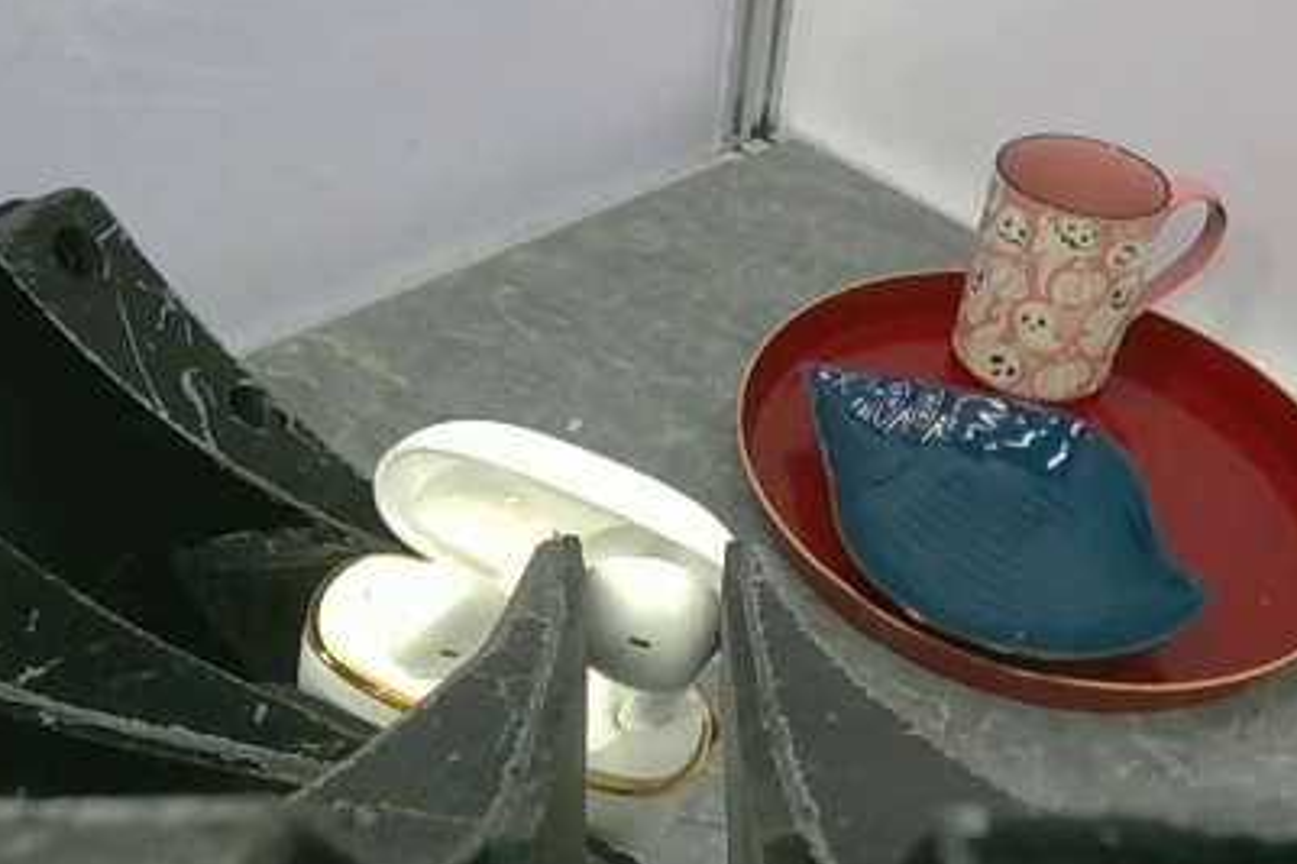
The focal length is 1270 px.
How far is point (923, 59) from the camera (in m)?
0.838
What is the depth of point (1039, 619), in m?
0.530
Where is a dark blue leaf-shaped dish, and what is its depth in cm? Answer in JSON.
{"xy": [991, 509], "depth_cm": 57.8}
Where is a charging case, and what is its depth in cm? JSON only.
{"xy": [473, 493], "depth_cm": 16.7}
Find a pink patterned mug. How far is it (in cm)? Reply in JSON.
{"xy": [1062, 276], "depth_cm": 61.7}
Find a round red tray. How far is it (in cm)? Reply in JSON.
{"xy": [1256, 496], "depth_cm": 63.3}
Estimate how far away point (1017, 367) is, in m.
0.658
